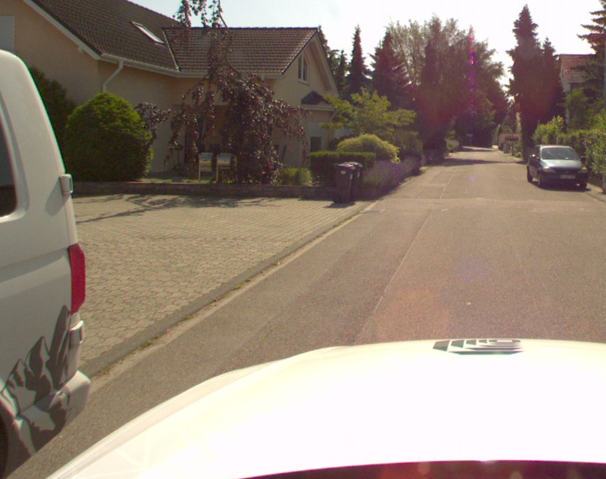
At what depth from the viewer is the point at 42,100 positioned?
8.53 ft

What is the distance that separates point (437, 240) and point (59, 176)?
6186 millimetres

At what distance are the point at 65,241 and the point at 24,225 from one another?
23cm

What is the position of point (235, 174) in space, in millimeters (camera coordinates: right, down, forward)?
(-1688, -1777, 15805)

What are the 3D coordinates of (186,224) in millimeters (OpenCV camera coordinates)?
(-2640, -431, 14827)

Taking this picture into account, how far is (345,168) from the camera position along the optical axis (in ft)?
43.6

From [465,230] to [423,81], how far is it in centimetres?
3179

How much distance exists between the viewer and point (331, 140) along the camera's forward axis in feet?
86.6

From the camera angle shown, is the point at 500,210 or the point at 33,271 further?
the point at 500,210

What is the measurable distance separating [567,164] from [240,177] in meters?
9.97

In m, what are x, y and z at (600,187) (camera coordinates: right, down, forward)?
(9.40, -1.40, 15.49)

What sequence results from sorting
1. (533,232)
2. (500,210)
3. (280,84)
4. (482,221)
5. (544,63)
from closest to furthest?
1. (533,232)
2. (482,221)
3. (500,210)
4. (280,84)
5. (544,63)

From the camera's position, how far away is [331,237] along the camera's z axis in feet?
29.4

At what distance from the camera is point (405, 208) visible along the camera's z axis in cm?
1206

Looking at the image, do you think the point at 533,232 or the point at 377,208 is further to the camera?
the point at 377,208

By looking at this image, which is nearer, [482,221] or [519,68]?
[482,221]

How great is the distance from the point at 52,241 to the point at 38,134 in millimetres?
428

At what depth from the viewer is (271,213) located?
12.0 metres

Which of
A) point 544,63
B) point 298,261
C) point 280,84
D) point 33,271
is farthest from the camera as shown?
point 544,63

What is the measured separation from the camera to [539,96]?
3803cm

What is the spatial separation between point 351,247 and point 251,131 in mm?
8238

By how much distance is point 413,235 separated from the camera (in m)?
8.59

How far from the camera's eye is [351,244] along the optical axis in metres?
8.25
